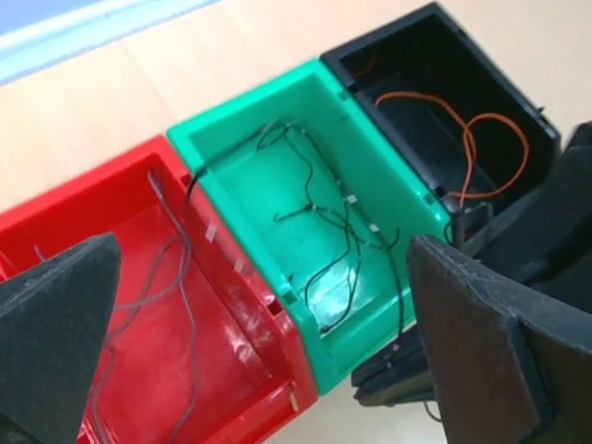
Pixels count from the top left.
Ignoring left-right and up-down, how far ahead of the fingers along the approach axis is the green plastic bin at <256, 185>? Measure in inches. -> 6.7 in
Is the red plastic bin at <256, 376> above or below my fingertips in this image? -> below
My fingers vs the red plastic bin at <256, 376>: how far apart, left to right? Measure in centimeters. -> 1.1 cm left
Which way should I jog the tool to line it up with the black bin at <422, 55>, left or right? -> right
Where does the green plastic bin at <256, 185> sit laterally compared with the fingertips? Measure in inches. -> 0.5 in left
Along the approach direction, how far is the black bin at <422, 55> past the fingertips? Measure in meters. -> 0.281 m
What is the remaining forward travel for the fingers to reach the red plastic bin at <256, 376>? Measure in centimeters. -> 3.9 cm
